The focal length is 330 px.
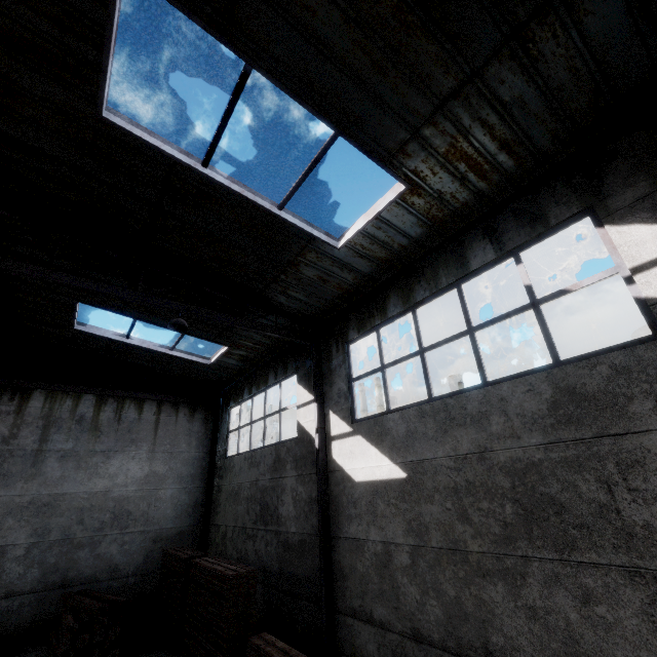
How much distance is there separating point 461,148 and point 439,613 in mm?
7216

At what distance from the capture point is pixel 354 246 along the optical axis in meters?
6.97

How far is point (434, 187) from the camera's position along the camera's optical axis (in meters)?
5.66

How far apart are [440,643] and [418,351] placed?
15.2ft

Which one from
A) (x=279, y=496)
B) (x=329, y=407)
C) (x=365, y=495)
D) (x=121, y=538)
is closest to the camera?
(x=365, y=495)

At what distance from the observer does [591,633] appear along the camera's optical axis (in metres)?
3.71

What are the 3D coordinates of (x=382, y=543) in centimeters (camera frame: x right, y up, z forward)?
(103, -410, 627)

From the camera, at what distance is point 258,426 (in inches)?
1358

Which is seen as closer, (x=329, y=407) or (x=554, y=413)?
(x=554, y=413)

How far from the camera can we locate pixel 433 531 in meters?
5.50

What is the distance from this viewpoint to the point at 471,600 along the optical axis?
4793 millimetres

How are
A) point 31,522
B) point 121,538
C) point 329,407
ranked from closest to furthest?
point 329,407 < point 31,522 < point 121,538

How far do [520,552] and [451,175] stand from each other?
5695mm

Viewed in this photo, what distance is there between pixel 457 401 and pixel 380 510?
2737mm

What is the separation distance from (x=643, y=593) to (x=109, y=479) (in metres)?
14.3

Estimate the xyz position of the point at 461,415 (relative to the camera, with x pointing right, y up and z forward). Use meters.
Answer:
(2.25, -1.47, 5.56)

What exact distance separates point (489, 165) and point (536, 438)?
4.23 meters

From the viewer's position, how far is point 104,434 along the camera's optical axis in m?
12.3

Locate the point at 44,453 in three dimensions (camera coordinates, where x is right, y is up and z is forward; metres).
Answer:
(-9.61, -4.22, 11.12)

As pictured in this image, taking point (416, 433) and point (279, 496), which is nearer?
point (416, 433)

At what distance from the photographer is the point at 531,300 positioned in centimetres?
512

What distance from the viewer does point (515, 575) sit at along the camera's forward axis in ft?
14.5
